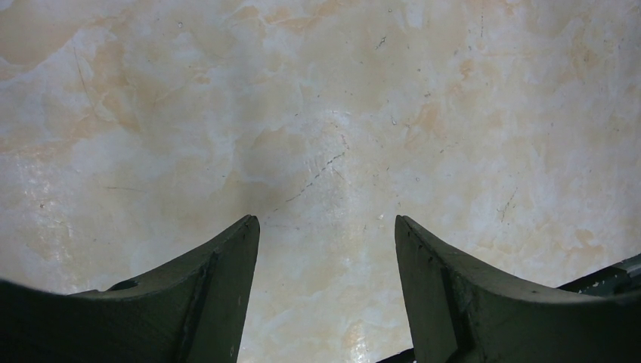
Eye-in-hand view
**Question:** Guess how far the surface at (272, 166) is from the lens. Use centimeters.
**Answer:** 19.9 cm

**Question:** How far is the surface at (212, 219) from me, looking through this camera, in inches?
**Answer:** 7.5 in

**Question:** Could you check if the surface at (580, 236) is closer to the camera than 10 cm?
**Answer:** no

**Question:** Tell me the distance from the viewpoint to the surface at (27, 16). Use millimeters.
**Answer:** 150 mm

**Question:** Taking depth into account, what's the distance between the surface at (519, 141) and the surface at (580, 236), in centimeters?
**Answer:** 12.8 cm

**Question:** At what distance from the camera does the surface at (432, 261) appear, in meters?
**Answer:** 0.097 m

